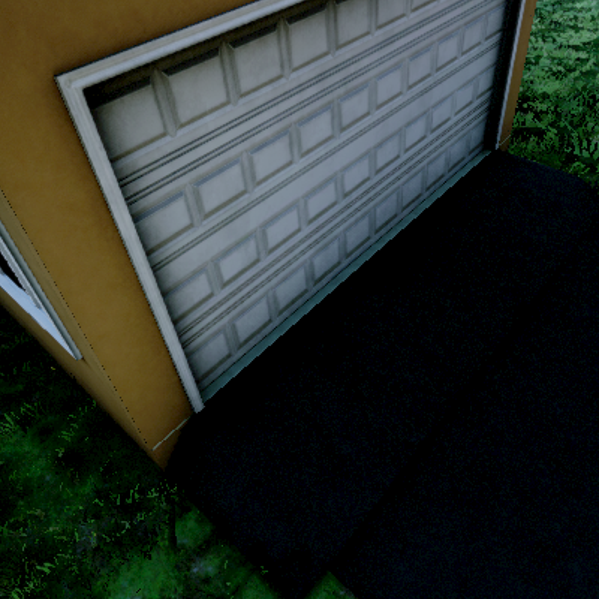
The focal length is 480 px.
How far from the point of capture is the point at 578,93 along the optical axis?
846 centimetres

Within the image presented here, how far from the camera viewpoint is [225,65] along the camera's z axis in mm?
2842

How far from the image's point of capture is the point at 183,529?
348cm

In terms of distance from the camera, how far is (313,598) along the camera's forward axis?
312 cm

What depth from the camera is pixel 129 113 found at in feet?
8.17

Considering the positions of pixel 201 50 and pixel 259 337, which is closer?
pixel 201 50

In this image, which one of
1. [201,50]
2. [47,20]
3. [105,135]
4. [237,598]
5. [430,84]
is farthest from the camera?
[430,84]

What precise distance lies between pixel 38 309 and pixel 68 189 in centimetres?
169

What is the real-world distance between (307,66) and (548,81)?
710 cm

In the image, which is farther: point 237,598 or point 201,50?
point 237,598

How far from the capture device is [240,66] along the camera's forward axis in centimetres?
293

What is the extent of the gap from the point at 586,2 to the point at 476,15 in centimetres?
930

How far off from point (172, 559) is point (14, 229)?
245cm

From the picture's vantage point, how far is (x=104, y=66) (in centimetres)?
216

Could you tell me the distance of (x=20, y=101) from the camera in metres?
1.98

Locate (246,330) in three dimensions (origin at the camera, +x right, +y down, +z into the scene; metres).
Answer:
(-0.47, 0.26, 4.04)

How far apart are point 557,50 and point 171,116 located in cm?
969

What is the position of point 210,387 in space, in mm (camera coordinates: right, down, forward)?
(-758, 720, 3920)

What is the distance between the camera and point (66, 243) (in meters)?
2.39

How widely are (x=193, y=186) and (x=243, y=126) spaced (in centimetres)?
53

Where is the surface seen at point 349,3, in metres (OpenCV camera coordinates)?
(0.34, -2.12, 3.45)

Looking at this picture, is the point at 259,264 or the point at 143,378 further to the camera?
the point at 259,264

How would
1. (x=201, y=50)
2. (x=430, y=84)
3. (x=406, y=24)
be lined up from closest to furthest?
(x=201, y=50) → (x=406, y=24) → (x=430, y=84)
